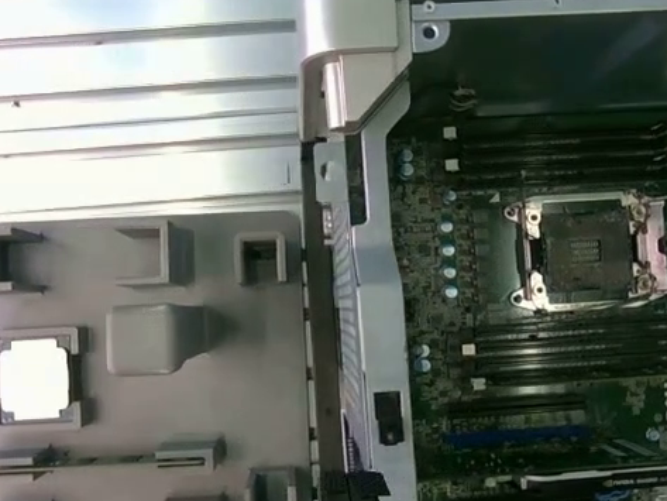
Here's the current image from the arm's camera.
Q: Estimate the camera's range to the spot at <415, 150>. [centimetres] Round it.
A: Looks like 37 centimetres.
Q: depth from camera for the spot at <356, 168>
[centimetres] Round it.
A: It's about 23 centimetres away.
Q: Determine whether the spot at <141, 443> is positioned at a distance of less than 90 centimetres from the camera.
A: yes
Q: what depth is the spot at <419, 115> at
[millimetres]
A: Somewhere near 364 millimetres.
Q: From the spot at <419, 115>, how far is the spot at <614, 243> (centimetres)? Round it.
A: Somewhere around 15 centimetres.
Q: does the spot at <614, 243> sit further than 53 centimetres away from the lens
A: no
